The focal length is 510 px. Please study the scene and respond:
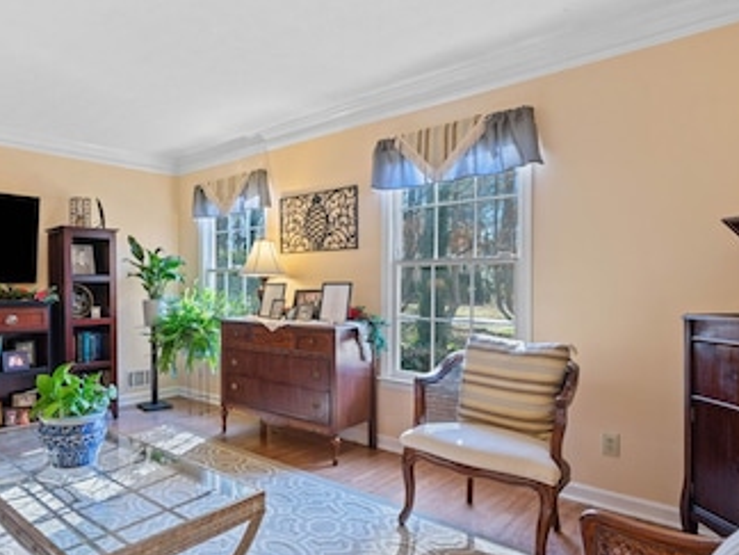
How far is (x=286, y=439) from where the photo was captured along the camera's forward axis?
3811 millimetres

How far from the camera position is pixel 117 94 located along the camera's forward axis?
319 cm

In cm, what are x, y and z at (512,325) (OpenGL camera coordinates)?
(77, -29, -341)

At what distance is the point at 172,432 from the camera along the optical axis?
12.1ft

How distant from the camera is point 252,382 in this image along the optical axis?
3.71 metres

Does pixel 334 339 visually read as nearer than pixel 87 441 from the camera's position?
No

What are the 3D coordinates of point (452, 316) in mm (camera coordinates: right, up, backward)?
(462, -257, -3605)

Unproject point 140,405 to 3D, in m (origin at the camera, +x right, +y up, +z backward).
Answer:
(-2.18, -1.21, -4.38)

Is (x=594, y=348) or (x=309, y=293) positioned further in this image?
(x=309, y=293)

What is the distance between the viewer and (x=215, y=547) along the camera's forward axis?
2.14 meters

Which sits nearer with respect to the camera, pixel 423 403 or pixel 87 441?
pixel 87 441

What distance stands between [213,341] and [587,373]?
279cm

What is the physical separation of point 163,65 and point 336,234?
1749mm

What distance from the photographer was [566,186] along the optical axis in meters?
3.21

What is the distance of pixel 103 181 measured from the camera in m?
4.33

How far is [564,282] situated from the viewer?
3.22 metres

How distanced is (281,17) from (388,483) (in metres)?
2.63

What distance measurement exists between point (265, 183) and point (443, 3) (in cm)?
212

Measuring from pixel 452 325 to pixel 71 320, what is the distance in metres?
2.93

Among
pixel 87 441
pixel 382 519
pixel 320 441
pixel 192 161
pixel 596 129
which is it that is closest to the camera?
pixel 87 441

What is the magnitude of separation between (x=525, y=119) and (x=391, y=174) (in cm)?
87

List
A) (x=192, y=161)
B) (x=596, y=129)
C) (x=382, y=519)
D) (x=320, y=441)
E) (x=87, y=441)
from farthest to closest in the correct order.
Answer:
(x=192, y=161) > (x=320, y=441) > (x=596, y=129) > (x=382, y=519) > (x=87, y=441)

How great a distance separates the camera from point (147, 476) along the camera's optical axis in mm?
1822
